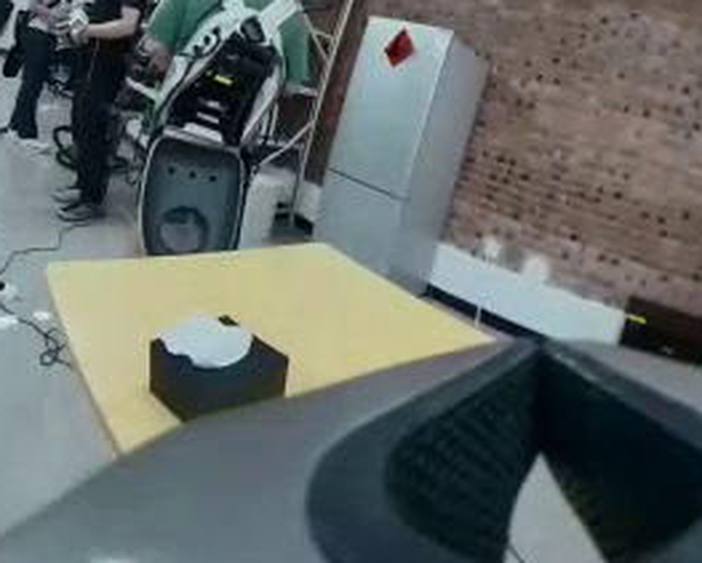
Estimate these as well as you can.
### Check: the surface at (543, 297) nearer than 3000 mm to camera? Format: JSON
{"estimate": true}

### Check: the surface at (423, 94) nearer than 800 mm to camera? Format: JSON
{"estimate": false}

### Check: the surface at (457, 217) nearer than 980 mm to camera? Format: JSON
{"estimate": false}

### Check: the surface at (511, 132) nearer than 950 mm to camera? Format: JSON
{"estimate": false}

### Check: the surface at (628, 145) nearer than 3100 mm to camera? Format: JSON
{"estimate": true}

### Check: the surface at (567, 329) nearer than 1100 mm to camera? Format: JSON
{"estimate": false}

